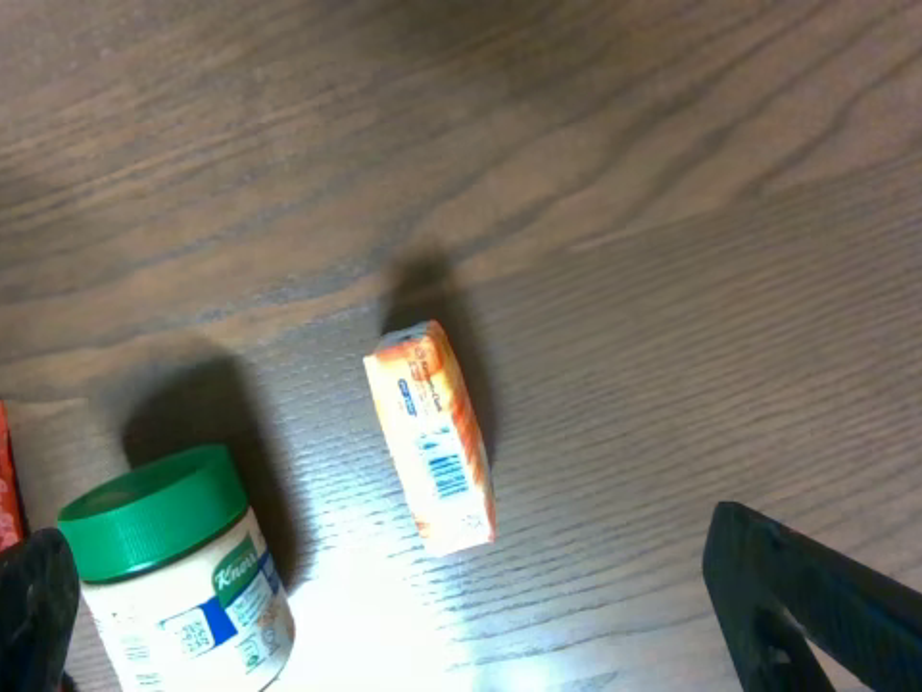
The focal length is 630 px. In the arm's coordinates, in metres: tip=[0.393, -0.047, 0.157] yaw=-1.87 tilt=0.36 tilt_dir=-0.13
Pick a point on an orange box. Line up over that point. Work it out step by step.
Orange box: at (433, 435)
Where the gripper would land: (396, 422)
Gap right in the picture ≈ 0.012 m
Gap up in the picture ≈ -0.004 m
Picture right, in the arm's axes = (cos(yaw), sin(yaw)) = (cos(-1.87), sin(-1.87)) = (-0.295, -0.956)
Picture up, in the arm's axes = (-sin(yaw), cos(yaw)) = (0.956, -0.295)
Move = gap right · picture right + gap up · picture up = 0.012 · (-0.295, -0.956) + (-0.004) · (0.956, -0.295) = (-0.007, -0.010) m
New position = tip + move = (0.393, -0.047) + (-0.007, -0.010) = (0.386, -0.057) m
Distance to move = √((-0.007)² + (-0.010)²) = 0.012 m
Lined up before moving (within 0.02 m)? 0.012 < 0.02, so yes
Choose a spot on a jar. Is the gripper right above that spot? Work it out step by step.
Jar: at (181, 585)
Where the gripper would land: (396, 422)
Gap right in the picture ≈ -0.071 m
Gap up in the picture ≈ -0.055 m
Picture right, in the arm's axes = (cos(yaw), sin(yaw)) = (cos(-1.87), sin(-1.87)) = (-0.295, -0.956)
Picture up, in the arm's axes = (-sin(yaw), cos(yaw)) = (0.956, -0.295)
Move = gap right · picture right + gap up · picture up = -0.071 · (-0.295, -0.956) + (-0.055) · (0.956, -0.295) = (-0.032, 0.084) m
New position = tip + move = (0.393, -0.047) + (-0.032, 0.084) = (0.361, 0.037) m
Distance to move = √((-0.032)² + 0.084²) = 0.090 m
Lined up (within 0.02 m)? 0.090 ≥ 0.02, so no
